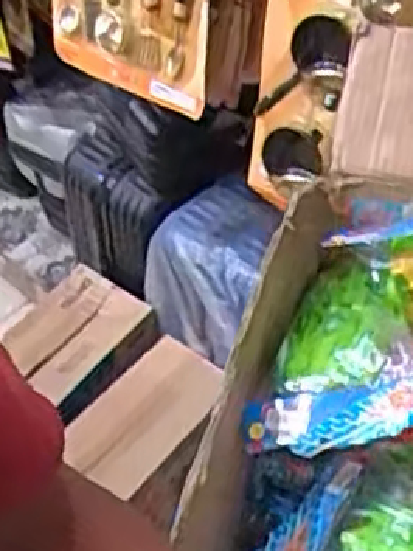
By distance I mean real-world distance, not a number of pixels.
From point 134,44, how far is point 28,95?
71.3 cm

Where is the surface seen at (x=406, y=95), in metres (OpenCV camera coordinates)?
(0.173, -0.156, 0.824)

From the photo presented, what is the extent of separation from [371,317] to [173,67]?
45.4 centimetres

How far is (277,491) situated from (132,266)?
0.772 metres

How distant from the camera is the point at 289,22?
994 millimetres

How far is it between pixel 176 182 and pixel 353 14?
52.6 centimetres

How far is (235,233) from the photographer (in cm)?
136.7

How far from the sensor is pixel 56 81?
175.3 centimetres

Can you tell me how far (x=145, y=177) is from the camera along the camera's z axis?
4.770ft

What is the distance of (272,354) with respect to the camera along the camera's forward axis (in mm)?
739

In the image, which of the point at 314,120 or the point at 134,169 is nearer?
the point at 314,120

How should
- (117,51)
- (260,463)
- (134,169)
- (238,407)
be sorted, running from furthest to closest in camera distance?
(134,169), (117,51), (260,463), (238,407)

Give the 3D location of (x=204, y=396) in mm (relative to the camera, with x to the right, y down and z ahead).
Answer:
(-3, 183, 1467)

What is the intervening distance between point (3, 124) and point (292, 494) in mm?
1185

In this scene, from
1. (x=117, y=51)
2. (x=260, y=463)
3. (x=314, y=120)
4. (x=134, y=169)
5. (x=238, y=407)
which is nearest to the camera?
(x=238, y=407)

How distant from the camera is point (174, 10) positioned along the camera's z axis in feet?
3.492

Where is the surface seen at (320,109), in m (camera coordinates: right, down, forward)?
(0.120, -0.174, 1.001)

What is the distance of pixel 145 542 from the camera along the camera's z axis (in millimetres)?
441

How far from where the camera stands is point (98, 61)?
1197 millimetres

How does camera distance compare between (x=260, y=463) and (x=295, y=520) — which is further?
(x=260, y=463)

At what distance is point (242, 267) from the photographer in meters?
1.344

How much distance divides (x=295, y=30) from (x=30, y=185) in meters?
1.008

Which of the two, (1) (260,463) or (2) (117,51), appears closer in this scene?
(1) (260,463)
